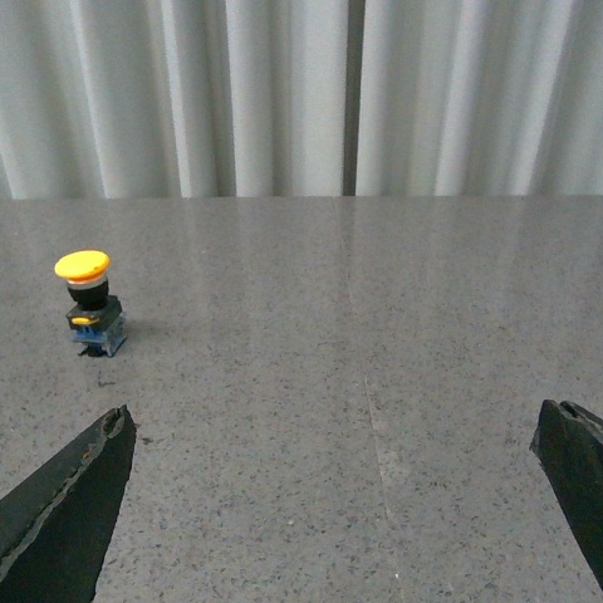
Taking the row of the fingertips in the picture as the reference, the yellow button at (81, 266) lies above it.
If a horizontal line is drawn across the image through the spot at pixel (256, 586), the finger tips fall above it.
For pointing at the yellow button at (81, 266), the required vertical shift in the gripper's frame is down.
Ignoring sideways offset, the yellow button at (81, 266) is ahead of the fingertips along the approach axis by 24.6 centimetres.
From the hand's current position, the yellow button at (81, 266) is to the left.
